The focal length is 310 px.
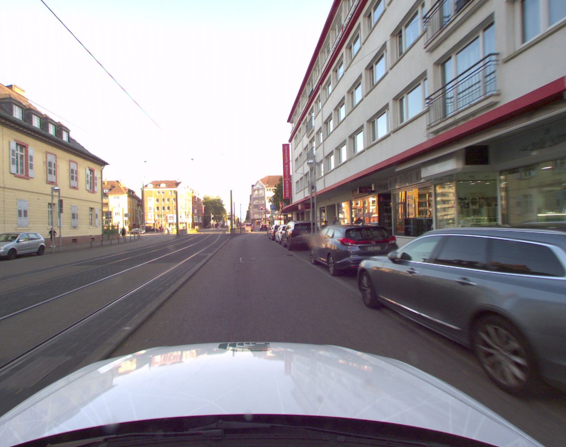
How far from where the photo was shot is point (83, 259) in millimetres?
15170

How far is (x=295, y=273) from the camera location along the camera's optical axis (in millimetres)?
9909

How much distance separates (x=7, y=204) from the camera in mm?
19237

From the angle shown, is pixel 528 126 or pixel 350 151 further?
pixel 350 151

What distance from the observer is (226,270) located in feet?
34.2

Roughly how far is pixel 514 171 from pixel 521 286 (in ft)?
23.6

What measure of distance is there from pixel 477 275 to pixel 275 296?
13.0 feet

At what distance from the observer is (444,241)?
4.12 m

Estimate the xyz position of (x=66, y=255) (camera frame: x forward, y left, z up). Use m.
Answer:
(17.60, 13.29, -1.97)

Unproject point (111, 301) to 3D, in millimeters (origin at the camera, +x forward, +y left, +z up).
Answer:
(5795, 3398, -1517)

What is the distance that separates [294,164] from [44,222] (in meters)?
29.2

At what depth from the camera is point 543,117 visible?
6.19 metres

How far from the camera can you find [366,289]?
6158mm

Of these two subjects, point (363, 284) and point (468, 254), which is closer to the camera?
point (468, 254)

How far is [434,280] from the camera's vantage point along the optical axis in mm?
4026

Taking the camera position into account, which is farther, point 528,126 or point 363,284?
point 528,126

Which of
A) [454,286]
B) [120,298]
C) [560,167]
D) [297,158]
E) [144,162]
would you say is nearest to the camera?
[454,286]

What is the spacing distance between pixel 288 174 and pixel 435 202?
32993 mm

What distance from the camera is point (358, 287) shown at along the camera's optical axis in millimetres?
6520

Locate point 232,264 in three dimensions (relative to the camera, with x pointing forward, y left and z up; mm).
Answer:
(12164, 2038, -1575)

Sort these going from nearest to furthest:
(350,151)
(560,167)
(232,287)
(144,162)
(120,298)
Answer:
(120,298)
(232,287)
(560,167)
(144,162)
(350,151)

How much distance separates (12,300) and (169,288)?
3.15m

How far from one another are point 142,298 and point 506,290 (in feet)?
18.8
